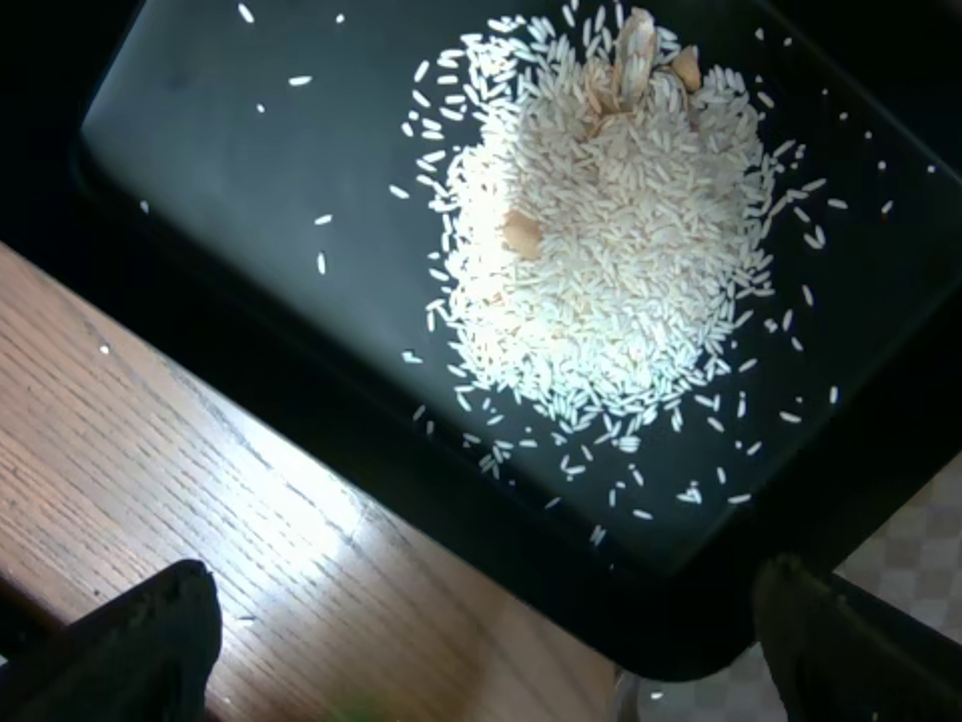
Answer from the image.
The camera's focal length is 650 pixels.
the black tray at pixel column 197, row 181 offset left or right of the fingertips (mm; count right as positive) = -89
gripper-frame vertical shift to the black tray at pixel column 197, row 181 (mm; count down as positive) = -34
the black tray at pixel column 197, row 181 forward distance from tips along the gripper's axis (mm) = 137
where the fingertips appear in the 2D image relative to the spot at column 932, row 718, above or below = above
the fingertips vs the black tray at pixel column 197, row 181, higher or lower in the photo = lower
